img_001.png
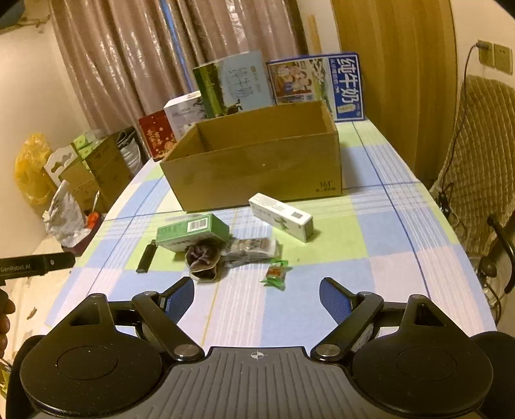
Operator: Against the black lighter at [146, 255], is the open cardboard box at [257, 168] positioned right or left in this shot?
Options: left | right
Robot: right
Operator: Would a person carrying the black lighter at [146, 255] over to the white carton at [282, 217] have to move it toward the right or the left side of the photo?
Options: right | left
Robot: right
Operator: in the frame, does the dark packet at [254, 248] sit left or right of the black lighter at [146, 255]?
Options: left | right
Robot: right
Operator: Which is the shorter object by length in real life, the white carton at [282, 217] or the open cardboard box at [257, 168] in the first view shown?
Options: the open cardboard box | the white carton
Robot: the white carton
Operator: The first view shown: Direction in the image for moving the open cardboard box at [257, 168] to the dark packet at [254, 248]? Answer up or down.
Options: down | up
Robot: down
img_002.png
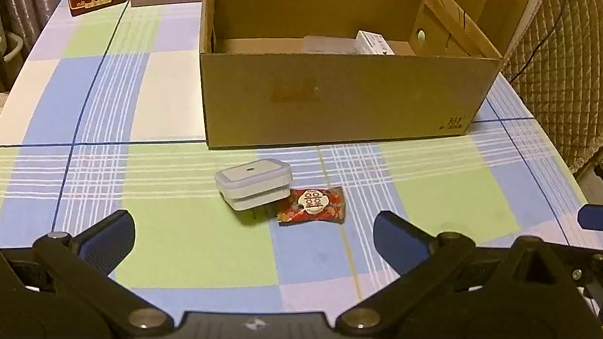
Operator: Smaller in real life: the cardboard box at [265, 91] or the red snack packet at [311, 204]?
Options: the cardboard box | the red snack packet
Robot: the red snack packet
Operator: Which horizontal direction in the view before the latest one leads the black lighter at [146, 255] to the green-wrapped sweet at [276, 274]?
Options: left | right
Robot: right
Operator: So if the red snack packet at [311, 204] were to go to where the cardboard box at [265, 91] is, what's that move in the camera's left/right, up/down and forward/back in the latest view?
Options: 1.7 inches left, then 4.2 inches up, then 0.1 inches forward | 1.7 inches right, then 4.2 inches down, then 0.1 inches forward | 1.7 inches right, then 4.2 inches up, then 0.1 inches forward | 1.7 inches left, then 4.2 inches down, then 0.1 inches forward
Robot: 1.7 inches left, then 4.2 inches up, then 0.1 inches forward
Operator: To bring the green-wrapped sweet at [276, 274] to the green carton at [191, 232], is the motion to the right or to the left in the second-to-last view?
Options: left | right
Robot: left
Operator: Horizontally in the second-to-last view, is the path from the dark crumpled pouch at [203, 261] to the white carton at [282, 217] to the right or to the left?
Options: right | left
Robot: right
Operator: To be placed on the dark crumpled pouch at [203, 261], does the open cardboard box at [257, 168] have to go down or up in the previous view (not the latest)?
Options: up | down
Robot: down
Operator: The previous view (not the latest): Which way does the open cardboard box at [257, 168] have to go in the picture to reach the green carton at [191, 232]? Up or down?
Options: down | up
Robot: down
